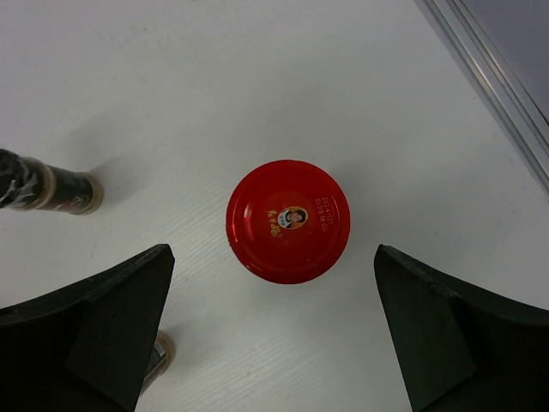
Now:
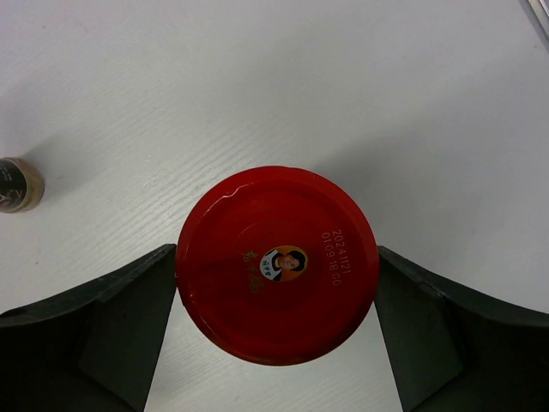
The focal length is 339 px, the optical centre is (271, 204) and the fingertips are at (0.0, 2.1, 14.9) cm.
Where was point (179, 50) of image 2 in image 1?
[214, 95]
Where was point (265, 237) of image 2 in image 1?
[281, 201]
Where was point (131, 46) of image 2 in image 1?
[178, 92]
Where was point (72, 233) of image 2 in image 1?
[122, 233]
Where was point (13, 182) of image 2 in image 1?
[85, 188]
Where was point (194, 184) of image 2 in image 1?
[220, 195]
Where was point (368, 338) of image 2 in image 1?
[363, 308]
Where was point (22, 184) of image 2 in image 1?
[91, 191]
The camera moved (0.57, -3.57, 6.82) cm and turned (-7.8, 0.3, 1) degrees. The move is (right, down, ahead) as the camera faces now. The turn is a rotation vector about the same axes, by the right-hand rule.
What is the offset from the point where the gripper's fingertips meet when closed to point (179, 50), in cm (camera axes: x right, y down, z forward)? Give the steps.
Match in image 1: (214, 95)
Lens distortion: small
Corrected for the turn = (214, 95) rotated by (7.8, -0.3, -1) degrees = (207, 42)
Shift in x = 207 - 179 = 28 px
Pixels from centre = 207 - 271 = -64 px
Depth = (focal length * move right - pixels from centre * move ahead) / shift = (339 * 0.57 - (-64) * 6.82) / 28 = (193.23 - (-436.48)) / 28 = 629.71 / 28 = 22.5 cm
Right of the camera = (x - centre x) * depth / focal length = (179 - 271) * 22.5 / 339 = -6.1 cm
Down from the camera = (y - centre y) * depth / focal length = (50 - 204) * 22.5 / 339 = -10.2 cm
From the fingertips = (right, down, depth) - fingertips = (-6.1, -10.2, 22.5) - (0.0, 2.1, 14.9) = (-6.1, -12.3, 7.6) cm
Between the fingers? no
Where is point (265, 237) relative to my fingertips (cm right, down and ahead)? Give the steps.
Match in image 1: (281, 201)
Lens distortion: small
Corrected for the turn = (281, 201) rotated by (7.8, -0.3, -1) degrees = (279, 154)
Shift in y = 154 - 237 = -83 px
Pixels from centre = 154 - 204 = -50 px
Depth = (focal length * move down - pixels from centre * move ahead) / shift = (339 * (-3.57) - (-50) * 6.82) / (-83) = (-1210.23 - (-341)) / (-83) = -869.23 / (-83) = 10.5 cm
Right of the camera = (x - centre x) * depth / focal length = (265 - 271) * 10.5 / 339 = -0.2 cm
Down from the camera = (y - centre y) * depth / focal length = (237 - 204) * 10.5 / 339 = 1.0 cm
From the fingertips = (right, down, depth) - fingertips = (-0.2, 1.0, 10.5) - (0.0, 2.1, 14.9) = (-0.2, -1.1, -4.4) cm
Between the fingers? no
